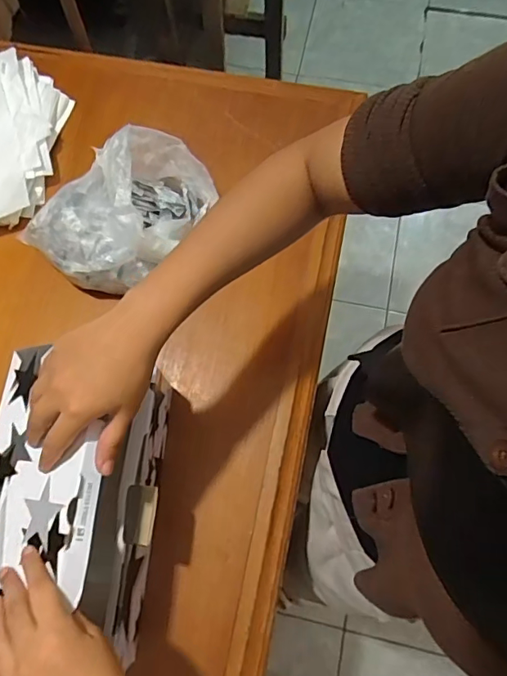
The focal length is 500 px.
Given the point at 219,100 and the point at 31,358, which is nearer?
the point at 31,358

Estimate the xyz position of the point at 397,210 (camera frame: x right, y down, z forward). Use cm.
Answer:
(10.2, -9.1, 35.9)

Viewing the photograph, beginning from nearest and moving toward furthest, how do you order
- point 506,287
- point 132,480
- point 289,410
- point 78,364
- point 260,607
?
point 506,287 → point 78,364 → point 132,480 → point 260,607 → point 289,410

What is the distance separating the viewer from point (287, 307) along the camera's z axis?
624 millimetres

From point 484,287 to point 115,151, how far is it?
45.1 centimetres

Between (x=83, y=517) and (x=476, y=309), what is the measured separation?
0.31 meters

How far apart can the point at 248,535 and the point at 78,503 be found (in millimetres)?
219

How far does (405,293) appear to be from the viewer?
1407mm

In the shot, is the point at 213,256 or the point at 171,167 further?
the point at 171,167

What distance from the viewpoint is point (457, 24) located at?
5.431ft

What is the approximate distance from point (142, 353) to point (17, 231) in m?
0.40

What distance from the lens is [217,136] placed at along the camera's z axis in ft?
2.28

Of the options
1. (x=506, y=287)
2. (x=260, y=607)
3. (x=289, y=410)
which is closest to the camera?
(x=506, y=287)

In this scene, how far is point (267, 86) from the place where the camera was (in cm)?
72.1

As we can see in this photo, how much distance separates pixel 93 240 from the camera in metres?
0.57

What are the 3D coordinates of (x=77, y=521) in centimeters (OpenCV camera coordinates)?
(-13.3, 13.8, 37.8)

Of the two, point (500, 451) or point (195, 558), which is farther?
point (195, 558)

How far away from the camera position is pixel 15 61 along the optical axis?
708 millimetres

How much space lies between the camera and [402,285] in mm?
1401

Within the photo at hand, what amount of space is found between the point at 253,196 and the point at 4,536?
13.62 inches

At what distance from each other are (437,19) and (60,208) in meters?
1.59

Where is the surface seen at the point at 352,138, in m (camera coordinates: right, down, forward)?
(0.067, -0.135, 0.341)

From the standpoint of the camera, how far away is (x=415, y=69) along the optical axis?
1698 millimetres
